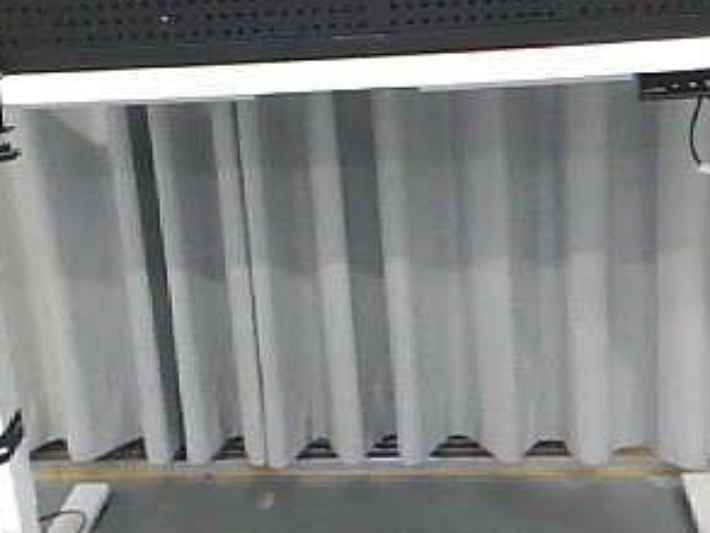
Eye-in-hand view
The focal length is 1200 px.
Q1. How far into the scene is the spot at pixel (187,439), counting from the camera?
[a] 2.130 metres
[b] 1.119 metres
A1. a

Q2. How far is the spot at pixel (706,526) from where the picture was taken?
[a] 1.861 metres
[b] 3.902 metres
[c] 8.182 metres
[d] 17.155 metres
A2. a

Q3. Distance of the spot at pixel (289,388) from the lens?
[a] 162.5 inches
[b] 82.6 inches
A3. b

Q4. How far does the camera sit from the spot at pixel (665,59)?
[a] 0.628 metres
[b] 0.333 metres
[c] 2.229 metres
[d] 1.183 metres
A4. d

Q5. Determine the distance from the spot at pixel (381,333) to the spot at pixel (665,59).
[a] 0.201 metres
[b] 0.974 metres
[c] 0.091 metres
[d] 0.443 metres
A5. b

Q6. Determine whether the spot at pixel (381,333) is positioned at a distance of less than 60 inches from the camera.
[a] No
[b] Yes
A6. a

